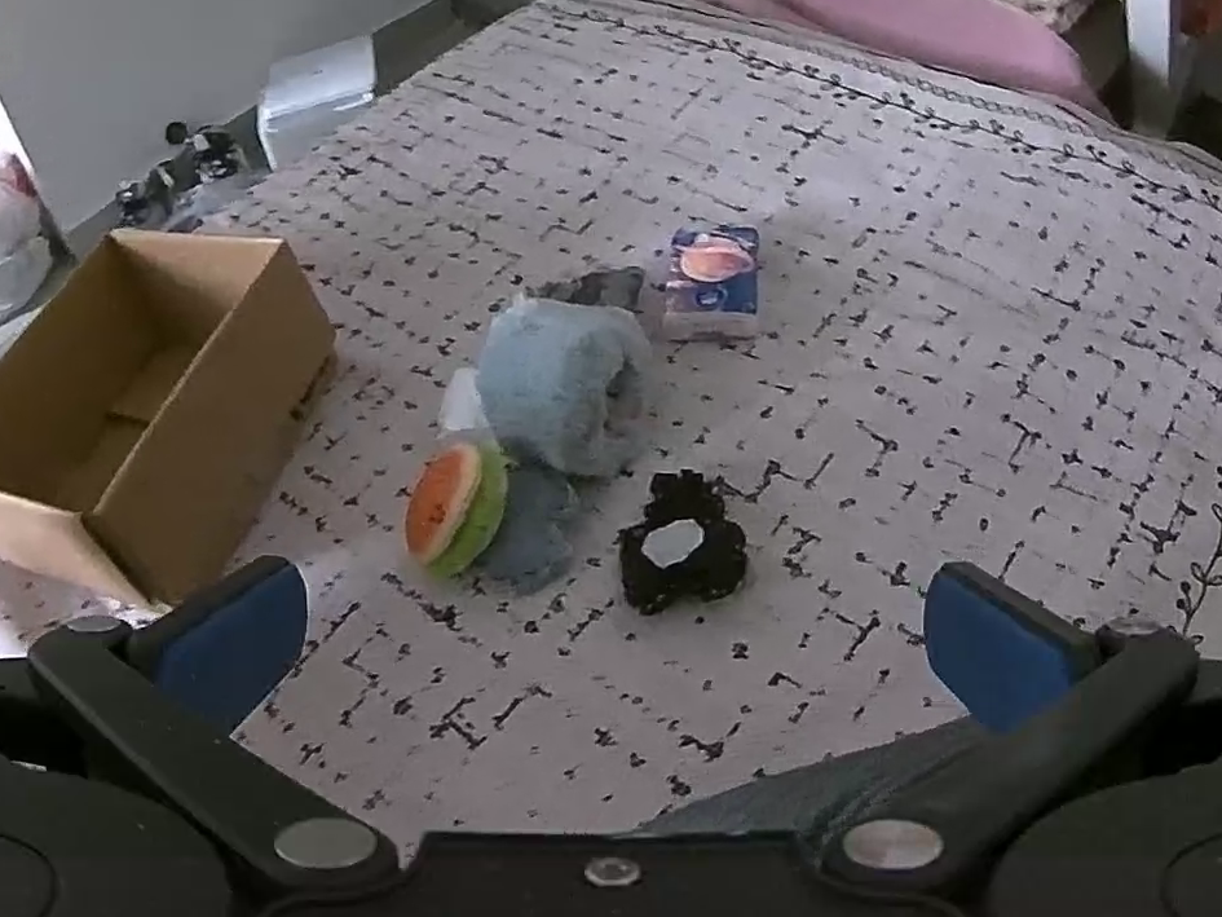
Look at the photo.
To pick up the light-blue cloth located at column 559, row 371, how wide is it across? (Unit: centimetres) About 8.0 cm, judging by the image.
How far does the camera sit from the box located at column 149, row 506? (Unit: centimetres) The depth is 39.7 cm.
